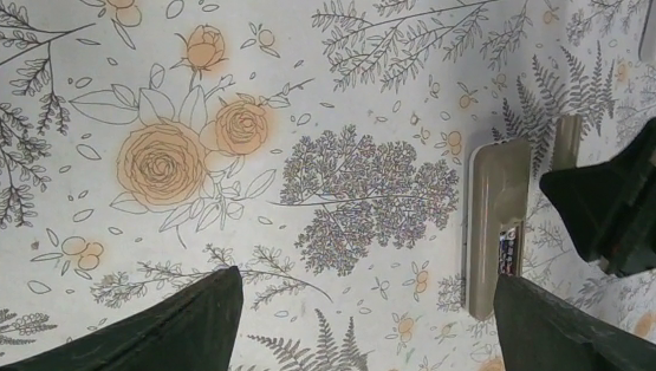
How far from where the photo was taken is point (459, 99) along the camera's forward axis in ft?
1.047

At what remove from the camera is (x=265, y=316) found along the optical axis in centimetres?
28.9

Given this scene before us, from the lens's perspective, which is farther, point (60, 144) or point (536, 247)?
point (536, 247)

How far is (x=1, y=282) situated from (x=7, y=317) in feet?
0.053

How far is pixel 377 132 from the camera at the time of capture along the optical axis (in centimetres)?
29.5

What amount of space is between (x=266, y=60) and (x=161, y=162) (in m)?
0.069

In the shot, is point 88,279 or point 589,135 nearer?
point 88,279

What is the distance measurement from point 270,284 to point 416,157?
0.383 ft

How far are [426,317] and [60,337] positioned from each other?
0.227m

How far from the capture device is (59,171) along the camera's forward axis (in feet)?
0.728

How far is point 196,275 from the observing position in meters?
0.263

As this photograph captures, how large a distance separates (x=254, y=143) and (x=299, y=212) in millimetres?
47

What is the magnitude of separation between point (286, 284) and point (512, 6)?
0.223m

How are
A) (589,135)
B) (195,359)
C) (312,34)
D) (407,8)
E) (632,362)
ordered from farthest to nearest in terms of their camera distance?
(589,135) → (407,8) → (312,34) → (195,359) → (632,362)

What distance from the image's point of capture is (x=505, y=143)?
12.96 inches

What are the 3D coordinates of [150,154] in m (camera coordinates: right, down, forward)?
(-0.079, -0.014, 0.238)

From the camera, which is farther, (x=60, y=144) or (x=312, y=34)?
(x=312, y=34)

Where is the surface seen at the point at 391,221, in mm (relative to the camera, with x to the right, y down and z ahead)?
(41, 23, 317)

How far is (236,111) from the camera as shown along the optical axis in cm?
25.2

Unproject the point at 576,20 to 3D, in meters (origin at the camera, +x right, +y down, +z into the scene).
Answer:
(0.177, -0.117, 0.354)

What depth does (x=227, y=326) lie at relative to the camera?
5.39 inches

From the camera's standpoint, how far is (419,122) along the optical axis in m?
0.308

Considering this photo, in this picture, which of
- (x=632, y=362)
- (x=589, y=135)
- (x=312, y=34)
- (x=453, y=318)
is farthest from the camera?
(x=589, y=135)
